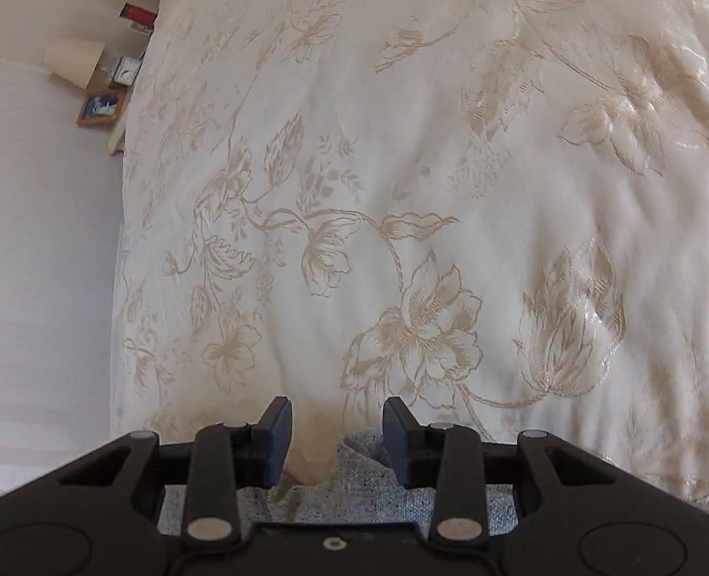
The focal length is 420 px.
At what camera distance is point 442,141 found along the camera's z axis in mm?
197

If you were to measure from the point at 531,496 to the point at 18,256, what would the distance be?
2.006 meters

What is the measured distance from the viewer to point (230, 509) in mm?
60

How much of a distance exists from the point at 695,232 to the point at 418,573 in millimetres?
143

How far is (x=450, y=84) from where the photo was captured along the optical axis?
19.7 cm

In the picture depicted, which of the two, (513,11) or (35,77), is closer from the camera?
(513,11)

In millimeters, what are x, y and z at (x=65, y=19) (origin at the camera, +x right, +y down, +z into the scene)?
(-1352, -1319, 1394)

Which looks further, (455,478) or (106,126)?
(106,126)

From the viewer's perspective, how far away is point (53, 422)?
4.344 feet

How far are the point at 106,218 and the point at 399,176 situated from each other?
204.8 centimetres

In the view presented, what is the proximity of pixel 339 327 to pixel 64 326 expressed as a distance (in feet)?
5.817

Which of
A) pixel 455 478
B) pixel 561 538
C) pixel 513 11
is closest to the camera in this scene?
pixel 561 538

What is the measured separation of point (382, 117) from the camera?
226 millimetres

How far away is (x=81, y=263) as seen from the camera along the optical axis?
1665 millimetres

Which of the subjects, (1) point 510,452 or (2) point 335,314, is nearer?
(1) point 510,452

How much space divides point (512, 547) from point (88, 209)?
2.187 m

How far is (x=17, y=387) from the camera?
1247mm

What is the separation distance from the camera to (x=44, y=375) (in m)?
1.362

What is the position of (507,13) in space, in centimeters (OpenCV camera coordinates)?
(8.0, -14.2, 17.7)

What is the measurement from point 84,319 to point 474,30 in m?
1.897

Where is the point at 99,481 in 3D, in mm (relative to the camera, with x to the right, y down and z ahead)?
(-51, 38, 68)

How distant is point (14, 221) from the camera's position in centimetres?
143.6

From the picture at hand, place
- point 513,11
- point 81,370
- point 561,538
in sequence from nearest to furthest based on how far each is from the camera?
1. point 561,538
2. point 513,11
3. point 81,370
